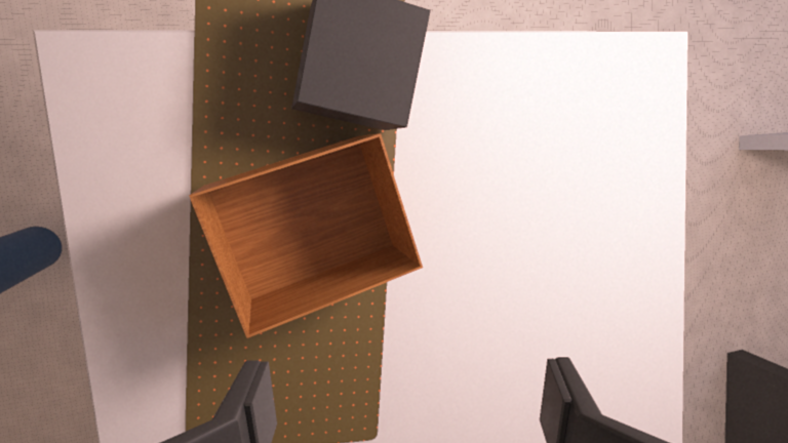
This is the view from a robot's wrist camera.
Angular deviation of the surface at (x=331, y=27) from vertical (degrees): 90
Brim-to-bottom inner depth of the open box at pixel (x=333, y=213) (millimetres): 104
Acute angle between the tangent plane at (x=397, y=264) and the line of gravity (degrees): 0
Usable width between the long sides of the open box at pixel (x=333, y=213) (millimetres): 123
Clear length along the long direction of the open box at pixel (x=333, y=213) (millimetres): 158
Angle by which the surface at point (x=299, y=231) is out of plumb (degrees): 90
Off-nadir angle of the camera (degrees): 17
